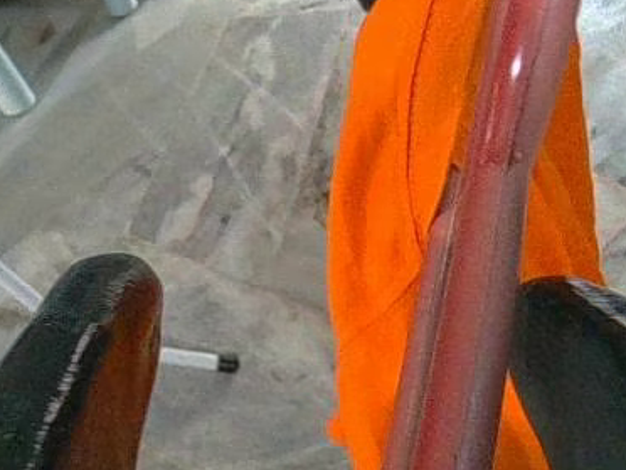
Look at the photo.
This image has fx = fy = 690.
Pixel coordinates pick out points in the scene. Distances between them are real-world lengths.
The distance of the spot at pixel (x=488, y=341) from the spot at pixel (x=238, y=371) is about 98.6 centimeters.
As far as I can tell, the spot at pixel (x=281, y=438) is 94.8 centimeters from the camera.
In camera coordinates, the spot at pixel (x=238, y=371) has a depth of 103.5 centimeters.
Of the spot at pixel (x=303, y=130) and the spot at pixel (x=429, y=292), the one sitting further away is the spot at pixel (x=303, y=130).
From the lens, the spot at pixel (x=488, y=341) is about 7.8 centimeters away.
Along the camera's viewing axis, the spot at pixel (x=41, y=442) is 6.0 centimeters out.
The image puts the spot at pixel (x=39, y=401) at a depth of 6.3 centimeters.
